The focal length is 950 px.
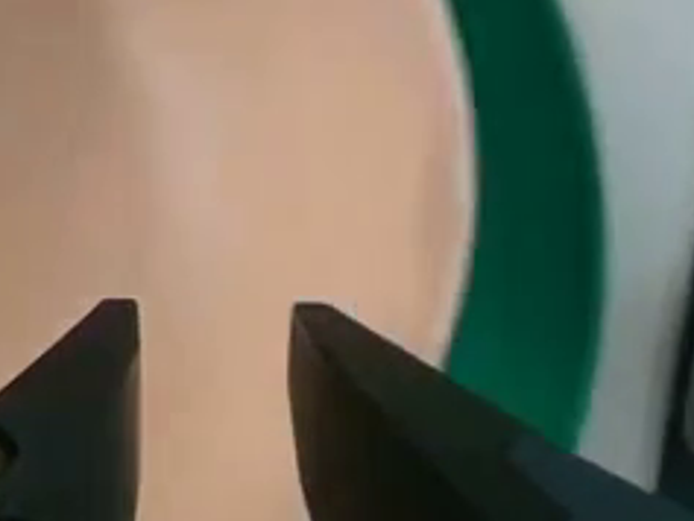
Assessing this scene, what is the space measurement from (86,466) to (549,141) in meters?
0.167

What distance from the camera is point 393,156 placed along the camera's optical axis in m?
0.172

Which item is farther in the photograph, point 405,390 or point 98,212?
point 98,212

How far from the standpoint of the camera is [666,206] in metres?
0.266

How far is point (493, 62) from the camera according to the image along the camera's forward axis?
8.47 inches

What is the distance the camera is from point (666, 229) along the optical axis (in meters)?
0.266

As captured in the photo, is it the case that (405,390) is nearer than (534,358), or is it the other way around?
(405,390)

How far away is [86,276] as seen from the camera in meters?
0.194

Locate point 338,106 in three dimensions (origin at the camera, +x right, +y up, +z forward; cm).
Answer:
(-0.2, 2.8, 17.5)

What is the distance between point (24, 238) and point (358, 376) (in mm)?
125

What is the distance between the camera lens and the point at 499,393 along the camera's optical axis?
0.219 meters

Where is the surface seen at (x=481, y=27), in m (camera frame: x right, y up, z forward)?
(0.028, 0.051, 0.214)

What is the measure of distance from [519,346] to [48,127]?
0.112m

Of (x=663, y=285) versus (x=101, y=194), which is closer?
(x=101, y=194)

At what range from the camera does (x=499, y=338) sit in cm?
22.0

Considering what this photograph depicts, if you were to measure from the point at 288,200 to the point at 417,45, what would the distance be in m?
0.038

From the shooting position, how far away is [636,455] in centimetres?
26.5

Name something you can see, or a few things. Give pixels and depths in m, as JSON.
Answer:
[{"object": "round green plate", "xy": [522, 226], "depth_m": 0.219}]
